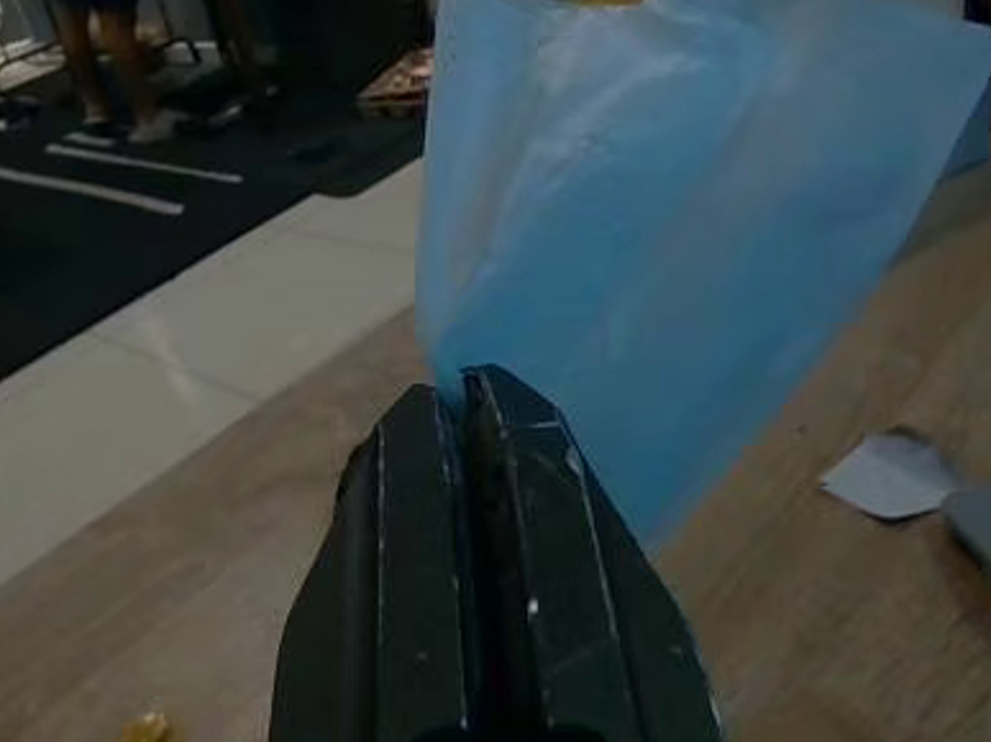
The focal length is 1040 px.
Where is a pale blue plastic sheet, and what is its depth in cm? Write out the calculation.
Location: (677, 185)
Edges: (424, 227), (877, 281)
Size in the image = √((877 − 424)² + (281 − 227)²) = 456 px
Actual size ≈ 5.4 cm
Depth = focal length × actual size ÷ size in the image = 1040 × 5.4 ÷ 456 = 12.3 cm
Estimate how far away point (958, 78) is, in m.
0.121
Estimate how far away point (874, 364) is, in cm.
42.6
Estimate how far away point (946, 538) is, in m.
0.338
